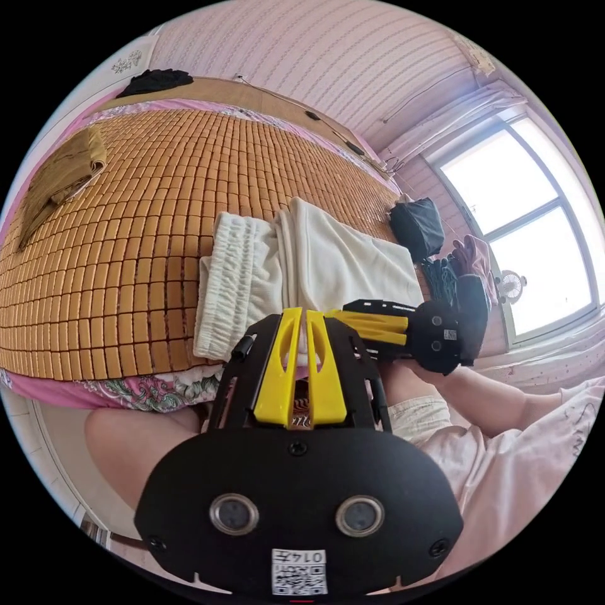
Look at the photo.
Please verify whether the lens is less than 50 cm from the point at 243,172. yep
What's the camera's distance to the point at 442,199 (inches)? 49.4 in
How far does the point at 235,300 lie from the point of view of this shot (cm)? 20.4 cm
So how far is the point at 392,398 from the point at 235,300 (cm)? 38.0 cm
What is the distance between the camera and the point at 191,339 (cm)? 20.4 cm
